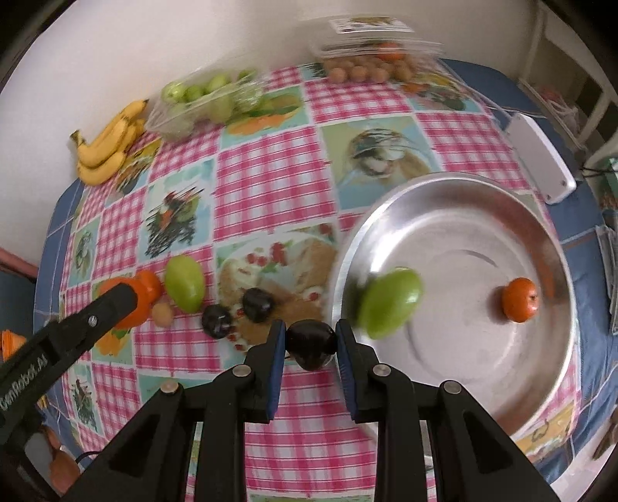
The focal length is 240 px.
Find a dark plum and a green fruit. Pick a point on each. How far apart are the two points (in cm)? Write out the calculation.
Dark plum: pixel (311, 344), depth ≈ 10.9 cm
Green fruit: pixel (390, 303), depth ≈ 14.7 cm
Gap across the image ≈ 5.4 cm
Depth gap = 14.7 - 10.9 = 3.8 cm
Distance = √(gap across the image² + depth gap²) = √(5.4² + 3.8²) = 6.6 cm
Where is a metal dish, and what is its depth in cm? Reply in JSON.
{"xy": [456, 185], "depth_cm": 16.3}
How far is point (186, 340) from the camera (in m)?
0.199
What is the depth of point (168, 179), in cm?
26.4
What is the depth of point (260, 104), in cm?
26.6
